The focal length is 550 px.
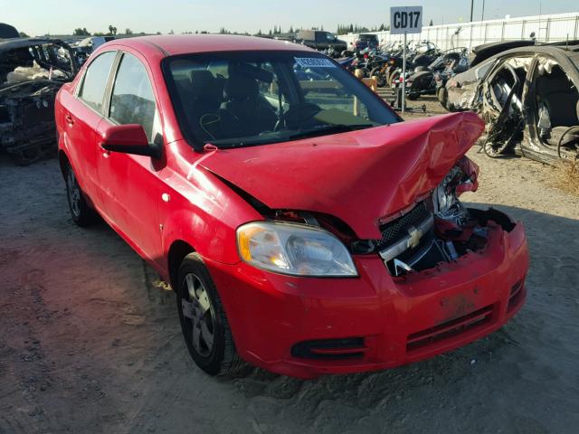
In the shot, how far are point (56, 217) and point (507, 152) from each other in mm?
6262

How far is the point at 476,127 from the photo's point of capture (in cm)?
306

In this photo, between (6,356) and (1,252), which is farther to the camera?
(1,252)

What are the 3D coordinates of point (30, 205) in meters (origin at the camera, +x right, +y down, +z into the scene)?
(-2.96, -0.13, 6.33)

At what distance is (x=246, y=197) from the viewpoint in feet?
8.67

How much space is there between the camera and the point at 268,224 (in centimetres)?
250

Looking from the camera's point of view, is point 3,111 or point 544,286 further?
point 3,111

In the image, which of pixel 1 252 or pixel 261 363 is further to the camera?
pixel 1 252

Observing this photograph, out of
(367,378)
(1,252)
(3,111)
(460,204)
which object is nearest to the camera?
(367,378)

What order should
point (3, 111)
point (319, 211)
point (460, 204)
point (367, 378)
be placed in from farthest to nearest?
point (3, 111)
point (460, 204)
point (367, 378)
point (319, 211)

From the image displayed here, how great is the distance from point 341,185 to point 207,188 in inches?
27.1

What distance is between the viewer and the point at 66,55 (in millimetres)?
11203

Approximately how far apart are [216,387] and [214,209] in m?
0.98

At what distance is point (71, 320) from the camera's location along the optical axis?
12.1ft

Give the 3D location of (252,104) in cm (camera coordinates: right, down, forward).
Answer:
(-24, -74, 362)

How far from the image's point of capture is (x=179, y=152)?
122 inches

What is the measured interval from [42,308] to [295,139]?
214cm

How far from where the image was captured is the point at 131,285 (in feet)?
13.8

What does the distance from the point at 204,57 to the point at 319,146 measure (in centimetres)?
123

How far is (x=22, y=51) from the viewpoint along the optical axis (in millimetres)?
10703

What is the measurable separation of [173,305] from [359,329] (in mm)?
1826

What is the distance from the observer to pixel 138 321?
12.0ft

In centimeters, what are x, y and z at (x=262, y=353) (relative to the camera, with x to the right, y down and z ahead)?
(-12, 63, 255)
